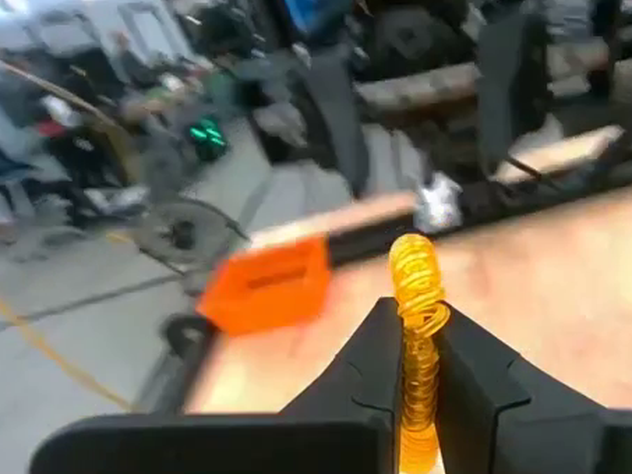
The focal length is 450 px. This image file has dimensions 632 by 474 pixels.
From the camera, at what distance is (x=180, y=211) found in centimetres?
252.3

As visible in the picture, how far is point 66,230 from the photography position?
4.54 metres

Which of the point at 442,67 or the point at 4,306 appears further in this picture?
the point at 4,306

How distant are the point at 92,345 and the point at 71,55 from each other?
10.078 feet

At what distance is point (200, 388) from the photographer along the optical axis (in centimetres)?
52.2

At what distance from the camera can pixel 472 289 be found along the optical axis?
18.58 inches

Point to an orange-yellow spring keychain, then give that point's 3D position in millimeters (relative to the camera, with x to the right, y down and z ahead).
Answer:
[417, 279], at (21, 9, 90)

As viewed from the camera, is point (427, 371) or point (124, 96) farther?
point (124, 96)

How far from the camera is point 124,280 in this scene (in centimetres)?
325.5

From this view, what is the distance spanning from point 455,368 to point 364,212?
0.64 metres

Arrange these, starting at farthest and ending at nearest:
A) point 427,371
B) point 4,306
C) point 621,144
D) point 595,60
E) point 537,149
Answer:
point 4,306, point 537,149, point 621,144, point 595,60, point 427,371

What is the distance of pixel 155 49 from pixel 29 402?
11.806 ft

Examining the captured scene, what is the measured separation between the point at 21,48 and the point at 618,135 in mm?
5024

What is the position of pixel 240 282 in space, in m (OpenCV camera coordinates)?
(-0.103, 0.063, 0.645)

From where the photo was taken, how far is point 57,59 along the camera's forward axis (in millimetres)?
4382

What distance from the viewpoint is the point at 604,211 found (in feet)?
1.59

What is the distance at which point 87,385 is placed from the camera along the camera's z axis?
2301 millimetres

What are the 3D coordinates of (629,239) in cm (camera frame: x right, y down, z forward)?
(32.6, 0.2, 43.4)
